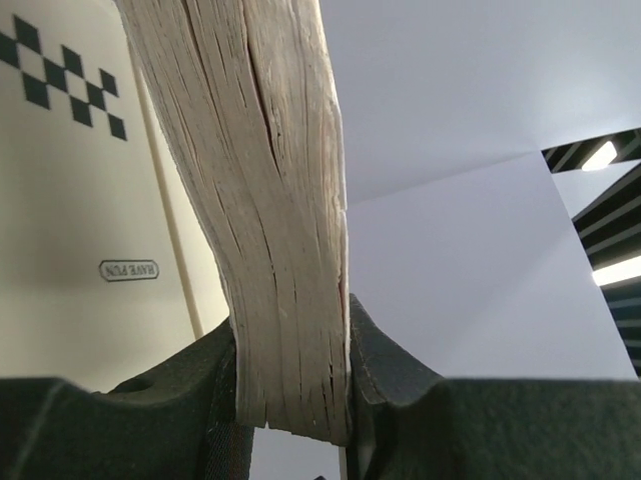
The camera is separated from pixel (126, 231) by 20 cm.
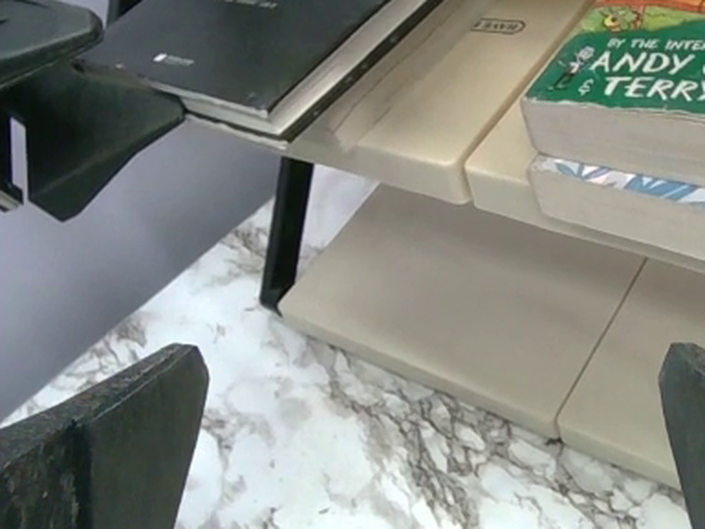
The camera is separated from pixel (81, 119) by 35 cm.
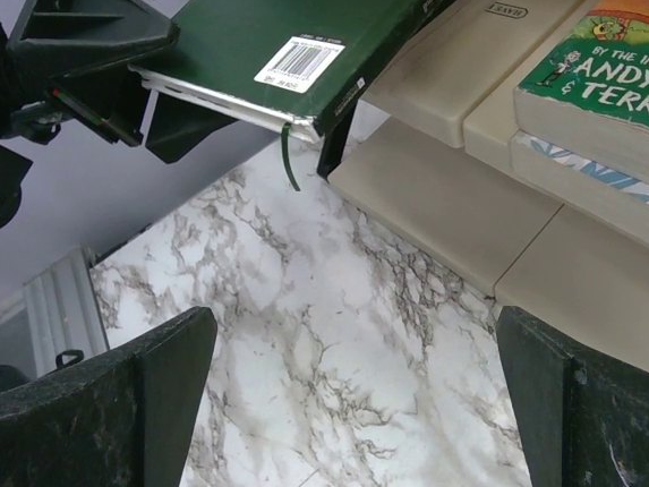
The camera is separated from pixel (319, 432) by 44 cm.
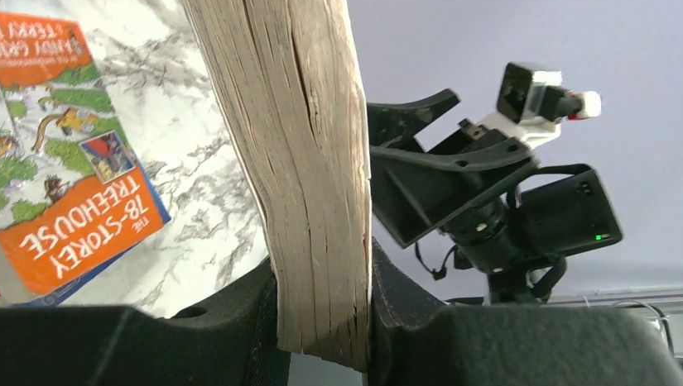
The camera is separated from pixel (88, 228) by 29 cm.
